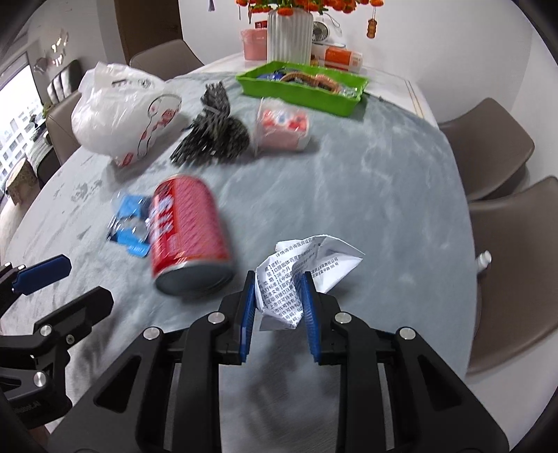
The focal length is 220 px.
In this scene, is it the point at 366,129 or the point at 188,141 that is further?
the point at 366,129

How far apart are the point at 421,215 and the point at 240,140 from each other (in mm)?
233

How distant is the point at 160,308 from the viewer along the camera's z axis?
0.518ft

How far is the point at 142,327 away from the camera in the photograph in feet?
0.481

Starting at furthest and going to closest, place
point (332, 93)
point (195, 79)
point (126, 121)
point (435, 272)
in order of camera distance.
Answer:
point (195, 79), point (332, 93), point (126, 121), point (435, 272)

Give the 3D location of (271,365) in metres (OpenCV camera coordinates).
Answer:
(-0.005, 0.107, 0.137)

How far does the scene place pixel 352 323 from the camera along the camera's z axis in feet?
0.239

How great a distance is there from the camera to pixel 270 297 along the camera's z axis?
10.7cm

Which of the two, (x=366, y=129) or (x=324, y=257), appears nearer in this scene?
(x=324, y=257)

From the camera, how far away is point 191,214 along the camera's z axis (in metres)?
0.145

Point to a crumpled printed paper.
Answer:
[307, 265]

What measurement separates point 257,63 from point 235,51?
411mm

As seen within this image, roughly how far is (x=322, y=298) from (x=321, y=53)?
0.779 metres

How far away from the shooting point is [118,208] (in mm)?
220

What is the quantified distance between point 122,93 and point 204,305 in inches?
10.96

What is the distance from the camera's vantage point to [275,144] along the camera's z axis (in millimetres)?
255

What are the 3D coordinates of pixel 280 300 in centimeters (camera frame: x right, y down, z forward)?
(0.1, 3.9, 10.6)

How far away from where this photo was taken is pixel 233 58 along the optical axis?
65.4cm
